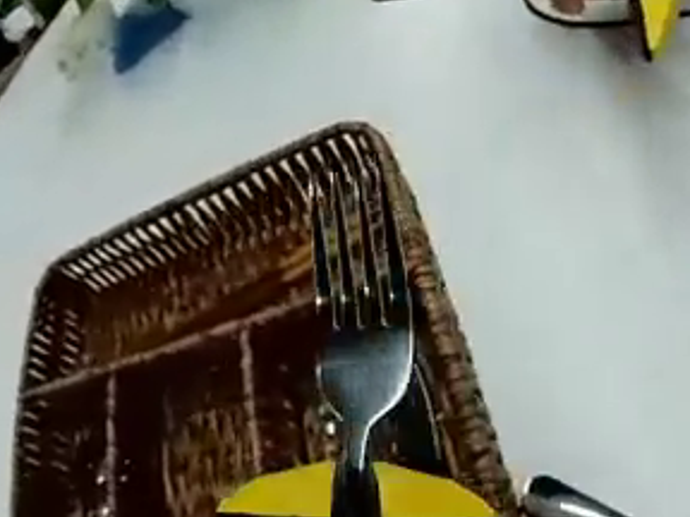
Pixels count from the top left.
Question: Estimate depth: the brown wicker basket at (56, 317). Give it in cm. A rough figure will do. Use a full sentence.
Answer: Seen from the camera, the brown wicker basket at (56, 317) lies at a depth of 30 cm.

Question: I want the depth gap: how far behind pixel (554, 63) is pixel (80, 73) in cm? A rough figure will do. Use a full sentence.
Answer: The distance from the camera to pixel (80, 73) minus the distance to pixel (554, 63) comes out to 32 cm.

Question: What's the distance from my viewpoint to pixel (501, 479) in cm? A rough figure will do. Use a full sentence.
Answer: Looking through the camera, pixel (501, 479) is about 14 cm away.

